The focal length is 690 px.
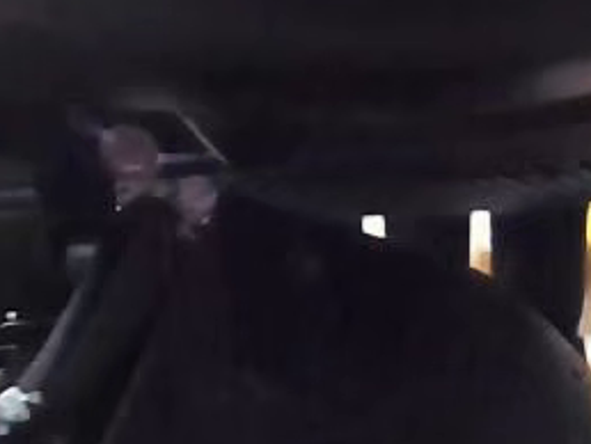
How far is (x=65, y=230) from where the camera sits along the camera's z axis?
0.196 ft

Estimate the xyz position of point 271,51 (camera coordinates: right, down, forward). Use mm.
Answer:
(-2, -13, 55)

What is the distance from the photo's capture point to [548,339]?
7.4cm

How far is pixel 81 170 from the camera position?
6.2cm

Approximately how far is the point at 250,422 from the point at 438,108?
0.100 ft

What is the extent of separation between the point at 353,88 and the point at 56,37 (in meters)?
0.023

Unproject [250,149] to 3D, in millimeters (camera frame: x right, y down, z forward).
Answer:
(-4, -6, 62)

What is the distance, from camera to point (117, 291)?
0.180 ft

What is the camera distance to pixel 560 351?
0.073m

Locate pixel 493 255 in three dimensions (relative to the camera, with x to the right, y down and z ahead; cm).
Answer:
(3.0, 0.5, 10.6)

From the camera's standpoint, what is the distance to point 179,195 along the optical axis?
0.070m

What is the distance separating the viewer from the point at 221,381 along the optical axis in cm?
5.9

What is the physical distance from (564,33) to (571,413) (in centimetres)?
3.5

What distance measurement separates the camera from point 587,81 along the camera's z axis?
0.187ft

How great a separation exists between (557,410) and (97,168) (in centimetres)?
4.9

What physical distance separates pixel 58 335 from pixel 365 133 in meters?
0.030

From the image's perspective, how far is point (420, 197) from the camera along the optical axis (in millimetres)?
77
